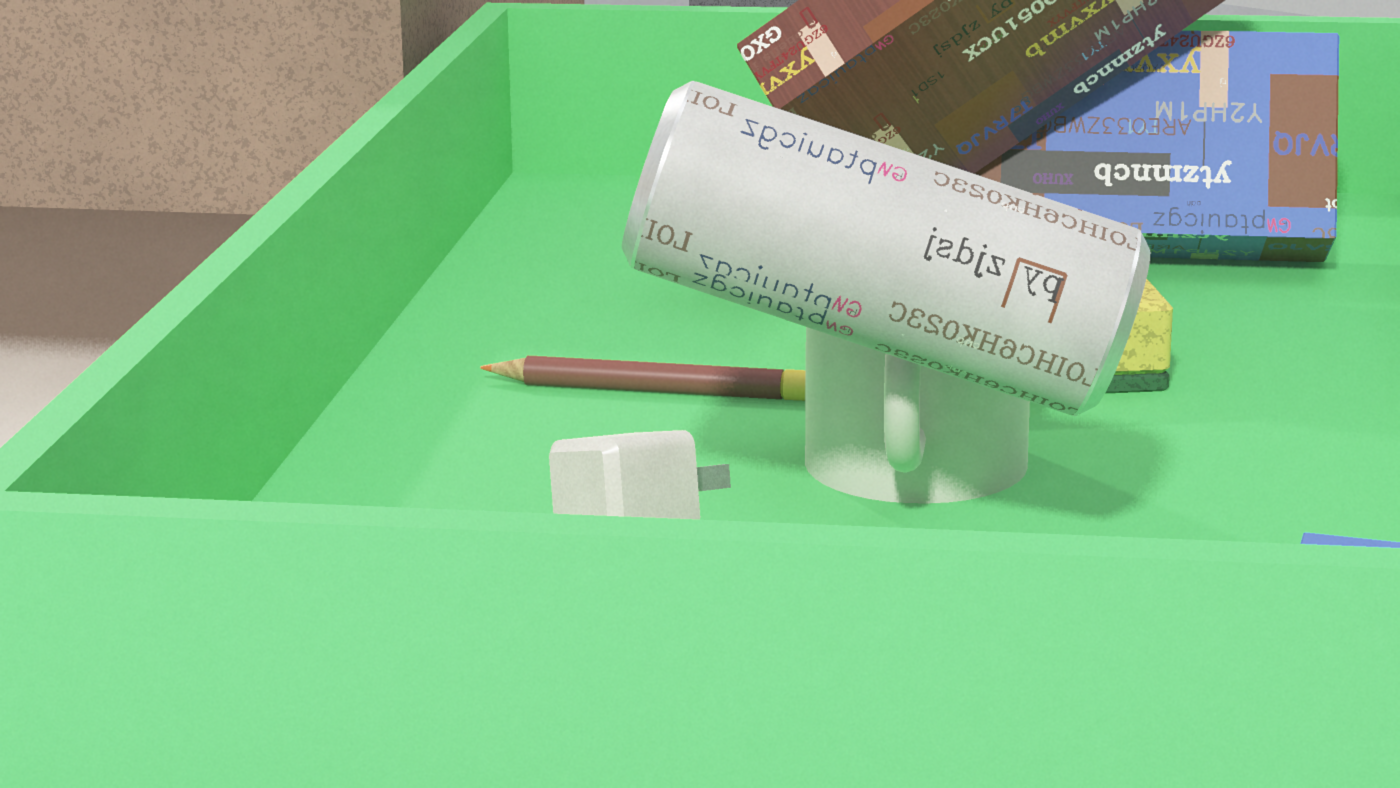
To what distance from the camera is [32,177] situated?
1131 millimetres

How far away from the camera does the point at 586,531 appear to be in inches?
22.95

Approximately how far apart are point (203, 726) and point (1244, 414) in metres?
0.392

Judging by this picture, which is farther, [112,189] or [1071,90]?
[112,189]

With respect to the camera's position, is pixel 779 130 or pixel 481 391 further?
pixel 481 391

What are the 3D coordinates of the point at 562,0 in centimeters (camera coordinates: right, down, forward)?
(-7.1, -20.5, 140.3)

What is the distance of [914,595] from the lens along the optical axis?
0.576m

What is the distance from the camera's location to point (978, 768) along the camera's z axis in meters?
0.587

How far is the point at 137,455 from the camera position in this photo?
0.698 metres

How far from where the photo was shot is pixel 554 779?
60.1 cm

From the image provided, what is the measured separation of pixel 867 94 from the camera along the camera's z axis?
95.6 centimetres

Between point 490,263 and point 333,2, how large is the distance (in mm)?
136

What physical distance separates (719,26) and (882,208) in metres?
0.454

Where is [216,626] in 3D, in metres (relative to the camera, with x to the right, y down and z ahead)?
(-0.108, 0.052, 0.600)

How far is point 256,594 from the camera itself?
1.956 feet

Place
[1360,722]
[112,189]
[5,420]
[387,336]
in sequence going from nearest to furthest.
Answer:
[1360,722], [5,420], [387,336], [112,189]

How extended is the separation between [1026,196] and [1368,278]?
33.8 cm
